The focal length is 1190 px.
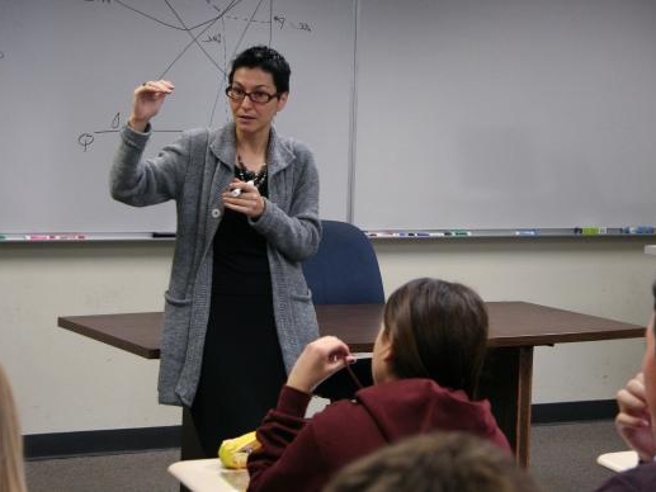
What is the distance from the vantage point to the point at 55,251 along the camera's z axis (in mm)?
4476

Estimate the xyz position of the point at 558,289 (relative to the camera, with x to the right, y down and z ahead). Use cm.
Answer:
(106, 20, 542)

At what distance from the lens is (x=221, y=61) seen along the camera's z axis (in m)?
4.56

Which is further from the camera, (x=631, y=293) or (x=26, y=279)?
(x=631, y=293)

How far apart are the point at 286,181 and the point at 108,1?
1.61 meters

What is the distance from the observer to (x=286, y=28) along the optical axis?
15.2ft

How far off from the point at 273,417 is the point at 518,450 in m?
1.95

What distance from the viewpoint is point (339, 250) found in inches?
160

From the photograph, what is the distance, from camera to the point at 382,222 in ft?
16.1

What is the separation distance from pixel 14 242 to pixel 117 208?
15.6 inches

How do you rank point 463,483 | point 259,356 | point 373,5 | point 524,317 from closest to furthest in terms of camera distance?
point 463,483
point 259,356
point 524,317
point 373,5

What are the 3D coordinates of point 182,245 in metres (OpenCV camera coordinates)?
(-0.37, 0.00, 3.02)

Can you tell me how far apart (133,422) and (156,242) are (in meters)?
0.74

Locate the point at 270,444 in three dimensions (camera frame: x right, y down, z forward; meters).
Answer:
(-0.10, 0.36, 2.13)

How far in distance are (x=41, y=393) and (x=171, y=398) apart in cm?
173

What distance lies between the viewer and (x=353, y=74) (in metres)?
4.79

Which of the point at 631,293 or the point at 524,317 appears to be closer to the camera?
the point at 524,317

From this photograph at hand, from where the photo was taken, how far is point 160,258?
15.3 feet

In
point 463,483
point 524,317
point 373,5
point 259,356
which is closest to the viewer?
point 463,483

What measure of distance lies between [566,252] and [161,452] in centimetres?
202

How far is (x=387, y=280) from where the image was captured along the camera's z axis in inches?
198

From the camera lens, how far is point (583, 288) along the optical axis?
18.0ft

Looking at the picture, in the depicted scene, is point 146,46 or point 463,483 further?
point 146,46
